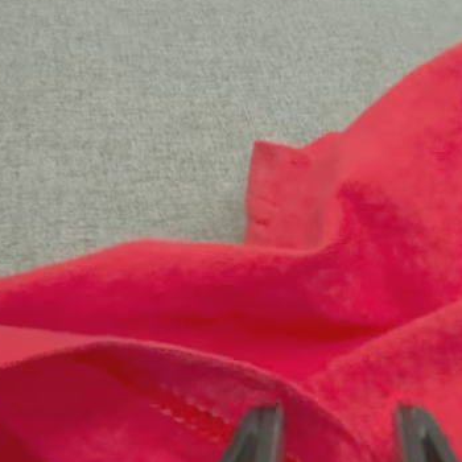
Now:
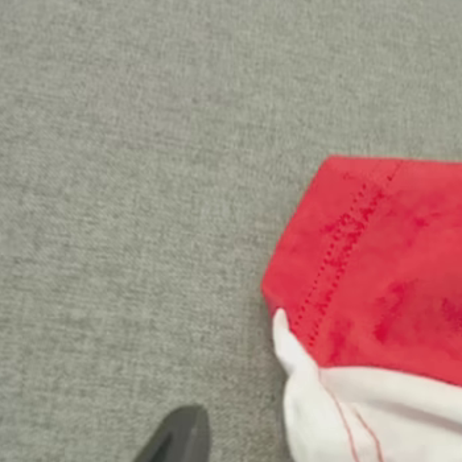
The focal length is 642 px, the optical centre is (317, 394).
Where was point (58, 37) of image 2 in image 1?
out of view
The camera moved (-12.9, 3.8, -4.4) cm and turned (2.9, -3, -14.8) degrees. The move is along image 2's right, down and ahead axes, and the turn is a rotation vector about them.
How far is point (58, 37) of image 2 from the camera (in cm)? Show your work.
Match in image 1: out of view, so can't triangulate
Estimated depth ~ 18.9 cm
